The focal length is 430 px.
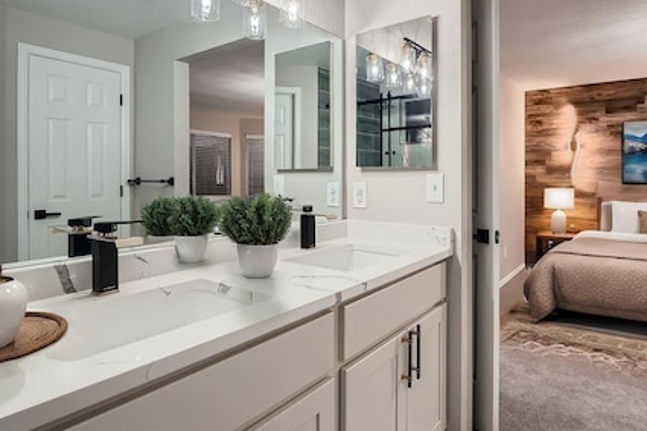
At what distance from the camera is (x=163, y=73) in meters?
1.54

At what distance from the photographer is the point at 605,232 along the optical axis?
460cm

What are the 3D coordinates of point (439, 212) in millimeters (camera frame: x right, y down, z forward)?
(528, -17, 1906)

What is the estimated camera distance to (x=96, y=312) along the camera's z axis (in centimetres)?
119

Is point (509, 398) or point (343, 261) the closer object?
point (343, 261)

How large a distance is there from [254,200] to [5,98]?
0.71m

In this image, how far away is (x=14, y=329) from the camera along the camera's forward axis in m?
0.89

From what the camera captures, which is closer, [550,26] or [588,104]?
[550,26]

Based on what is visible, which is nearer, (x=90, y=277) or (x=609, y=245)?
(x=90, y=277)

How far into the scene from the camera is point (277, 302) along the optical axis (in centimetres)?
114

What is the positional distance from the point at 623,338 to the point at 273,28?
3313 mm

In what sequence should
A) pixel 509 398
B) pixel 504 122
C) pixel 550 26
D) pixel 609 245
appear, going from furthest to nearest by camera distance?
pixel 504 122, pixel 609 245, pixel 550 26, pixel 509 398

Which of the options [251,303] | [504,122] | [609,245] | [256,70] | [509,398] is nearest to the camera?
[251,303]

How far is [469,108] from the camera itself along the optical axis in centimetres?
187

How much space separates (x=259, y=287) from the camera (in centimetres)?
130

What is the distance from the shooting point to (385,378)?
1485mm

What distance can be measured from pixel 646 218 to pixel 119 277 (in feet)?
16.4

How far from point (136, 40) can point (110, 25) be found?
85mm

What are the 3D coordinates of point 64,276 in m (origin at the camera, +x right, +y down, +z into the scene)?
(-0.70, 0.16, 1.29)

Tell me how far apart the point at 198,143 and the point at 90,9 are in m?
0.53

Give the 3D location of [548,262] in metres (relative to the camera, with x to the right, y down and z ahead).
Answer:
(1.95, 0.40, 3.58)

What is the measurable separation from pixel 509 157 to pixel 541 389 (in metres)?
3.10

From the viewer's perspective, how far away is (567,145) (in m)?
5.08
